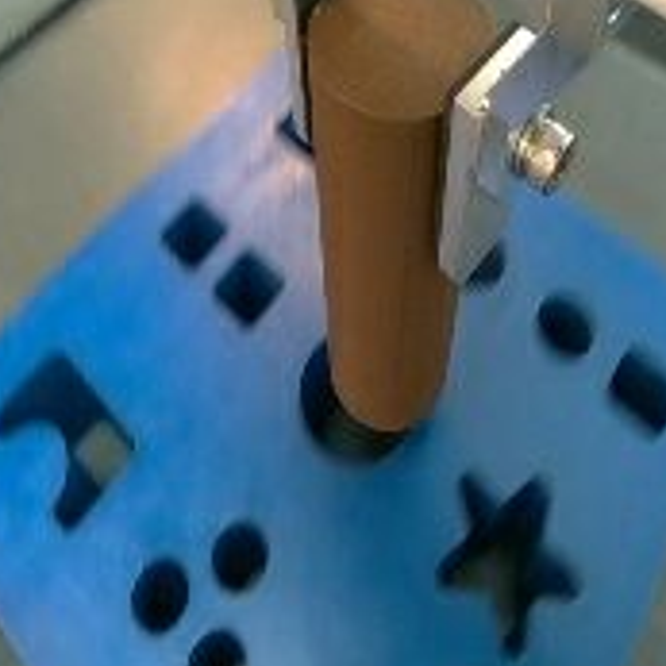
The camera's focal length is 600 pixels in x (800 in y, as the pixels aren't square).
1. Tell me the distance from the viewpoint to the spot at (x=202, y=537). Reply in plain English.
Along the camera's viewing axis, the spot at (x=202, y=537) is 0.20 meters out.
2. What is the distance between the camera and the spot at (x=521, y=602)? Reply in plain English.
The depth of the spot at (x=521, y=602) is 0.23 meters.
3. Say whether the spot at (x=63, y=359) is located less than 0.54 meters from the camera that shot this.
yep
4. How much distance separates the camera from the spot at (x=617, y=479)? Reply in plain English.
The camera sees the spot at (x=617, y=479) at a depth of 0.20 meters.
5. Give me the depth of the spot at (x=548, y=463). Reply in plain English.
The range from the camera to the spot at (x=548, y=463) is 0.21 meters.
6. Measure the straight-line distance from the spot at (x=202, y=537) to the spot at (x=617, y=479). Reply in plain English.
The direct distance between the spot at (x=202, y=537) and the spot at (x=617, y=479) works out to 0.14 meters.
